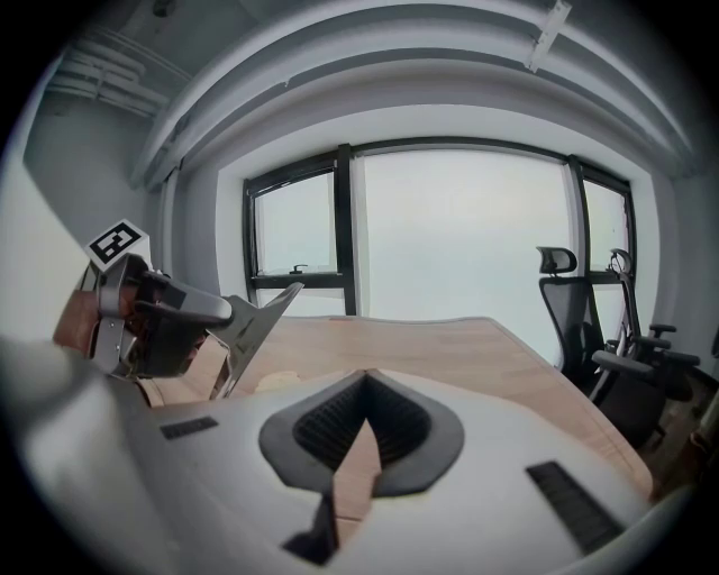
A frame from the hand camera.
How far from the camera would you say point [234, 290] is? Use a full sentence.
The range from the camera to point [234, 290] is 114.1 centimeters.
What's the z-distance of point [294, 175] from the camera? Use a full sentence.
The depth of point [294, 175] is 107.1 centimeters.
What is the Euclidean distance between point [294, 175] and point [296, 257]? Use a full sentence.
Measured in 3D, the distance from point [294, 175] to point [296, 257] is 61.8 centimeters.
